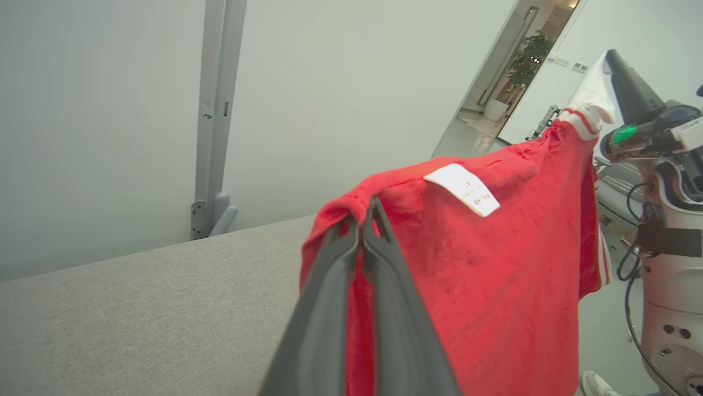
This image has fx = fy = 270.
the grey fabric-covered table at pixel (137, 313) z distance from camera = 31.0 cm
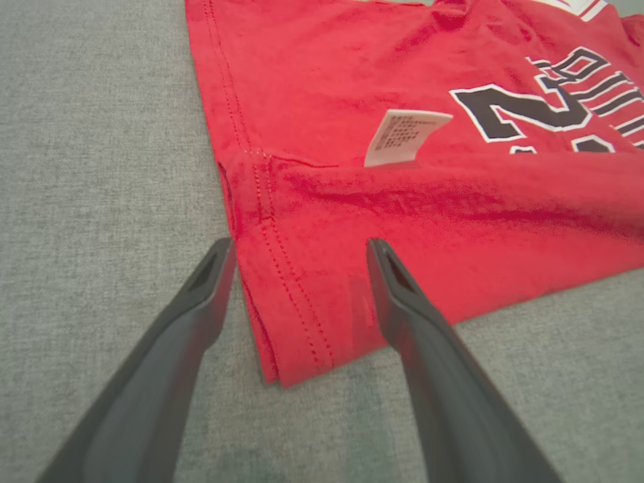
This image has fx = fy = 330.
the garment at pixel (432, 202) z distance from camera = 14.6 cm
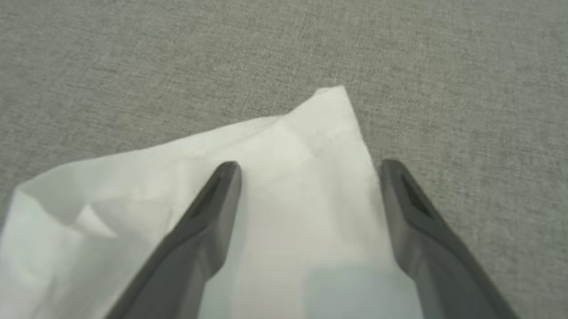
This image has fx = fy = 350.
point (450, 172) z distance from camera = 11.0 cm
